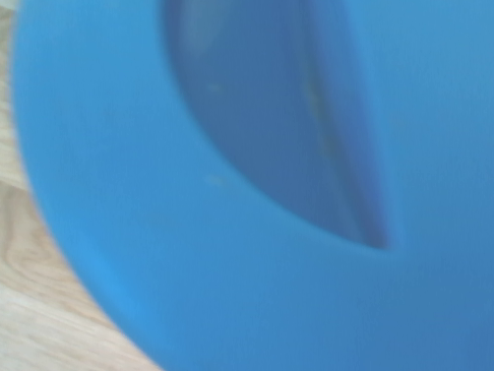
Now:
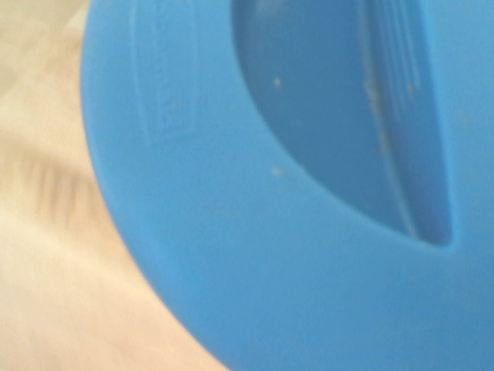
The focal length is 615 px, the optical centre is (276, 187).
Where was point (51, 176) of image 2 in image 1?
out of view
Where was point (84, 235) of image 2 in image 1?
[31, 268]
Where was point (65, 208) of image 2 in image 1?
[0, 237]
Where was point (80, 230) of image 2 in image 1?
[25, 262]
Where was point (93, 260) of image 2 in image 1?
[47, 301]
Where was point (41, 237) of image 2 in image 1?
out of view
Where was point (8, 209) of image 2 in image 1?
out of view
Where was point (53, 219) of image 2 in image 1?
out of view
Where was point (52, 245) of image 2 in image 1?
out of view
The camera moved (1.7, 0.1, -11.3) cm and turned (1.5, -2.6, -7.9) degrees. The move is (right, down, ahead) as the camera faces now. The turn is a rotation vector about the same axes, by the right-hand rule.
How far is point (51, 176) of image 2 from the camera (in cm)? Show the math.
Same point in image 1: out of view, so can't triangulate
Estimated depth ≈ 48.0 cm
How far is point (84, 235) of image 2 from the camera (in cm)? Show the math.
Same point in image 1: (31, 268)
Lens distortion: small
Corrected for the turn = (31, 268) rotated by (-1.5, 2.6, 7.9) degrees = (52, 251)
Shift in x = 52 - 84 = -32 px
Pixels from centre = 52 - 276 = -224 px
Depth = (focal length × move right - pixels from centre × move ahead) / shift = (615 × 1.7 - (-224) × (-11.3)) / (-32) = (1045.5 - 2531.2) / (-32) = -1485.7 / (-32) = 46.4 cm
